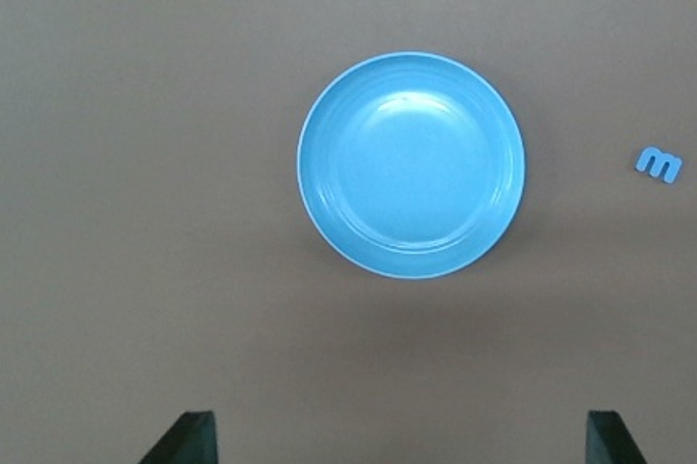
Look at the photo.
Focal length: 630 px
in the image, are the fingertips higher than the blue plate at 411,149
No.
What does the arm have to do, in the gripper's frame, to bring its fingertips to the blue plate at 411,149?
0.018 m left, then 0.062 m up, then 0.399 m forward.
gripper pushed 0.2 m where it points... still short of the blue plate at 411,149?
Yes.
